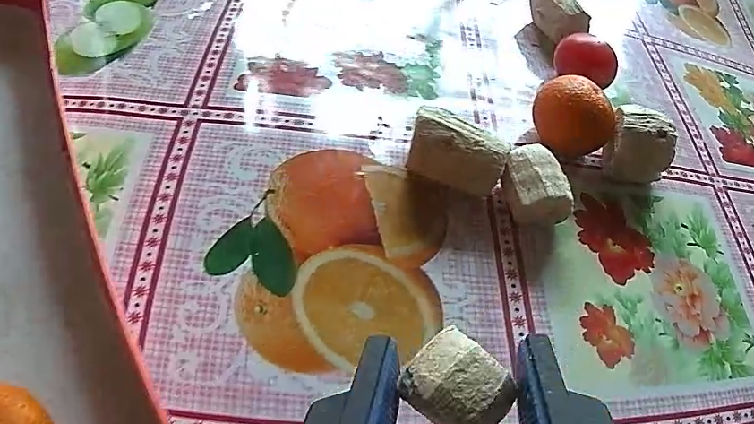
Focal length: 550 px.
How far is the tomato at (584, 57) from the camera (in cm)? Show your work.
True size ≈ 3.2 cm
Opposite edges: (555, 48), (617, 67)
Size in pixels = √((617 − 555)² + (67 − 48)²) = 65 px
Depth = focal length × true size ÷ size in pixels = 550 × 3.2 ÷ 65 = 27.1 cm
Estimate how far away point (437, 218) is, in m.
0.200
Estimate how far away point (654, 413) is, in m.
0.171
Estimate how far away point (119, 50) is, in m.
0.213
